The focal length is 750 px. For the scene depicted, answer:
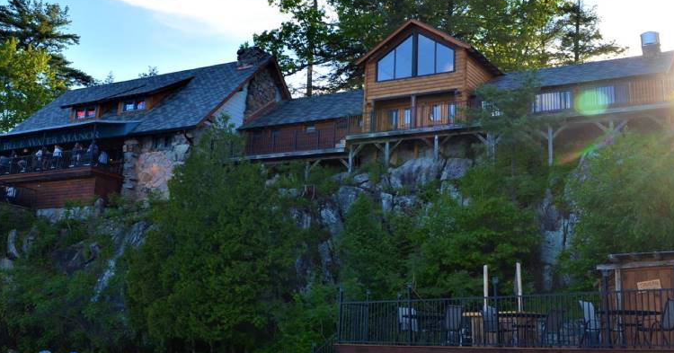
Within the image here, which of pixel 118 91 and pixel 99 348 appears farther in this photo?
pixel 118 91

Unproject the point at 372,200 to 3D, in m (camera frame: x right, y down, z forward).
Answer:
(1.41, 0.97, 29.80)

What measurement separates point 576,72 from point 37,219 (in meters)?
26.1

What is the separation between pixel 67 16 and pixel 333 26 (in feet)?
88.8

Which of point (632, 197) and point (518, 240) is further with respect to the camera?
point (518, 240)

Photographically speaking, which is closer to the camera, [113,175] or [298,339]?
[298,339]

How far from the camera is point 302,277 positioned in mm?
26123

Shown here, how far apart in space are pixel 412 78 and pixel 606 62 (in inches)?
338

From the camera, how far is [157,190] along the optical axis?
1449 inches

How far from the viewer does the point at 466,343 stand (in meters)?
16.0

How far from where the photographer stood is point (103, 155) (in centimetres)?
3775

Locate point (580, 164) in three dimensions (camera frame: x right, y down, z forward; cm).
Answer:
(830, -40, 2577)

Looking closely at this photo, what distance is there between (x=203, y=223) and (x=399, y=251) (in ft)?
23.4

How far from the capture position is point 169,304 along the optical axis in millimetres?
22830

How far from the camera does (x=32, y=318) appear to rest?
89.2 feet

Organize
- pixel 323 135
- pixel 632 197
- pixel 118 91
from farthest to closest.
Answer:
1. pixel 118 91
2. pixel 323 135
3. pixel 632 197

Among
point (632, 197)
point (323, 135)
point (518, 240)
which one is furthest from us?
point (323, 135)

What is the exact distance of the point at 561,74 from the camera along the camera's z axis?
3302 cm

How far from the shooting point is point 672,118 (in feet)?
91.7

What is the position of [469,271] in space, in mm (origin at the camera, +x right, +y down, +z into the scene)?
(4181, 3009, 23701)

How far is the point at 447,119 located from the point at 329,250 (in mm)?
8083

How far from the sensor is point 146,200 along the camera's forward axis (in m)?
35.1

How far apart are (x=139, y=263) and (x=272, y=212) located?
472 centimetres
